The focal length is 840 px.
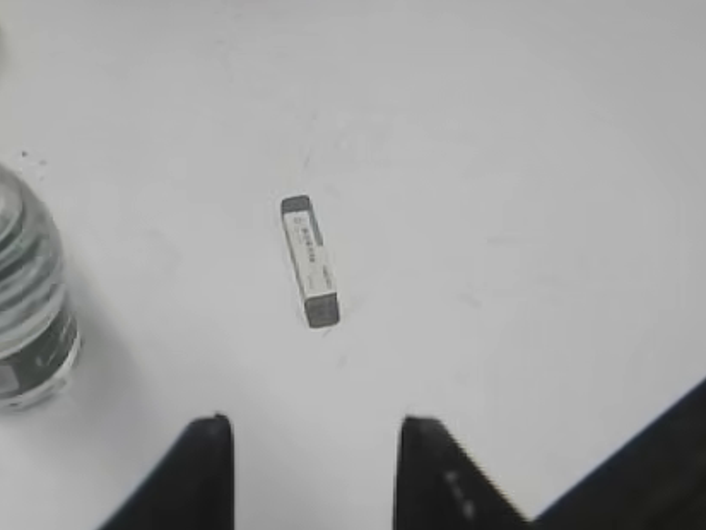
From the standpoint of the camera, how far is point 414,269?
41.7 cm

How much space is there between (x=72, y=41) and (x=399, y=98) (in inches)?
6.85

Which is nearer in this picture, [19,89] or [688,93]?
[19,89]

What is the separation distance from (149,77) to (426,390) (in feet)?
0.691

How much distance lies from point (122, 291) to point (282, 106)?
0.431ft

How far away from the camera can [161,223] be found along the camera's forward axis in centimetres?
39.7

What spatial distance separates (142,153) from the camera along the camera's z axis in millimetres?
409

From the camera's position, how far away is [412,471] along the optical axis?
10.5 cm

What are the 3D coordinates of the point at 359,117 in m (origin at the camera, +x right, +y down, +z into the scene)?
(0.004, -0.078, 0.446)

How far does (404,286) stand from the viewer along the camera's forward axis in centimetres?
41.2

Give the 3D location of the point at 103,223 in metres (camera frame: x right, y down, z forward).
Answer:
(-0.118, -0.020, 0.390)

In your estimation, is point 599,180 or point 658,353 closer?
point 658,353

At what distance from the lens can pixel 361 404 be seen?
384mm

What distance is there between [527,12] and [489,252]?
16.0cm

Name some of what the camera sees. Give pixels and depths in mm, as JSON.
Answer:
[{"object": "eraser", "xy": [310, 260], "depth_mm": 397}]

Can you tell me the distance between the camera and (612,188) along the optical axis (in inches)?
18.18

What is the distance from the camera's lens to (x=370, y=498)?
36.9 cm

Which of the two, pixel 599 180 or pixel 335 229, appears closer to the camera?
pixel 335 229
